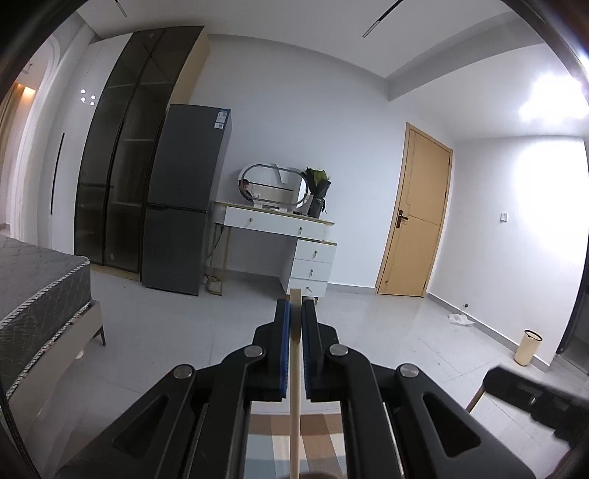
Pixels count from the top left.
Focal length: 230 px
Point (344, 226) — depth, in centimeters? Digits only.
231.8
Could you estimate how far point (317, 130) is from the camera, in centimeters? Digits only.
201.4
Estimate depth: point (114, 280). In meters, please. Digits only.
1.390
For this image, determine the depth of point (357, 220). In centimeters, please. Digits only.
233.3
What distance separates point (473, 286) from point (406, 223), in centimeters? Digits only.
116.8
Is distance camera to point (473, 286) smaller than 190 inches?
Yes.
